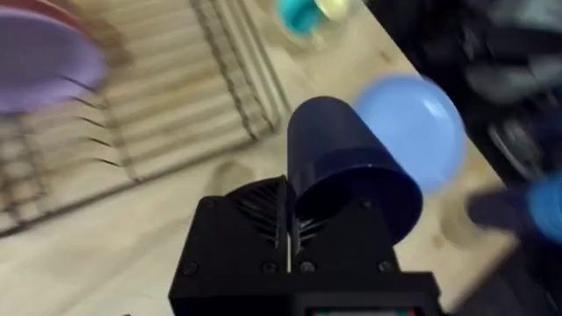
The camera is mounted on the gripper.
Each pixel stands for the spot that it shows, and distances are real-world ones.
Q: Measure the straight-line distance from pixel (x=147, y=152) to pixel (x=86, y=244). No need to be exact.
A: That's roughly 5 inches.
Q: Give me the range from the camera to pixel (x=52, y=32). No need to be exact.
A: Depth: 13 inches.
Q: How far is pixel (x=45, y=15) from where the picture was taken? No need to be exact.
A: I'd say 12 inches.
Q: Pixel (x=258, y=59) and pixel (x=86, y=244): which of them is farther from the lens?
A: Pixel (x=258, y=59) lies farther out.
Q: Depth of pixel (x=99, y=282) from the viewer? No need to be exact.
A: 16 inches or so.
